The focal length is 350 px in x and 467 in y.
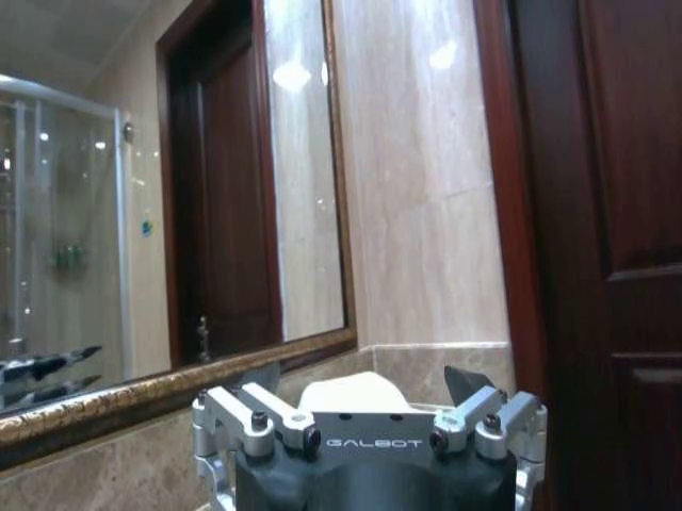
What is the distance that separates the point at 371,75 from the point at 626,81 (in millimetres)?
632

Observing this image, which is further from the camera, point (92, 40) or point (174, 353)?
point (92, 40)

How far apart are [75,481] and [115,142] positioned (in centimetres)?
197.8

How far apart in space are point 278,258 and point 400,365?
540 mm

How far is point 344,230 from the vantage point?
94.5cm

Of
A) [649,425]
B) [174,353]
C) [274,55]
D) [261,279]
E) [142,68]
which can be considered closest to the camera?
[649,425]

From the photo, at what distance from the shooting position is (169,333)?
1.651 m

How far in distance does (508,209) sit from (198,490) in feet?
2.483

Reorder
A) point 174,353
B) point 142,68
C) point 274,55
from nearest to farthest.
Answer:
point 274,55
point 174,353
point 142,68

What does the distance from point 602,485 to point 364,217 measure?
0.766 metres

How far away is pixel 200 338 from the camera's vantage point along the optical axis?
1673 millimetres

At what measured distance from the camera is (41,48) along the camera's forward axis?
1.983 m

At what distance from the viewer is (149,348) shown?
5.788ft

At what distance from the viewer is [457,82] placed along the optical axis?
90.6 centimetres

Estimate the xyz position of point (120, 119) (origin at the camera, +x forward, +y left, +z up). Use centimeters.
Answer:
(200.4, 129.9, 60.6)

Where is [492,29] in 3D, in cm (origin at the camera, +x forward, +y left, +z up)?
(82.7, -35.4, 41.3)

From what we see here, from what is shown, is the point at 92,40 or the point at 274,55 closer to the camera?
the point at 274,55

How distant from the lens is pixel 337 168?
0.957 meters

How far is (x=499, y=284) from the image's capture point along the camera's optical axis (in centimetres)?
83.2

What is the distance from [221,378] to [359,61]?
2.738 feet

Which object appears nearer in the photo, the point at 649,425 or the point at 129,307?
the point at 649,425

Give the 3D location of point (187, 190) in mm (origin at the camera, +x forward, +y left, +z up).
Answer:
(1729, 788, 259)

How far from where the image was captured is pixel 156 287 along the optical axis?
5.708 feet
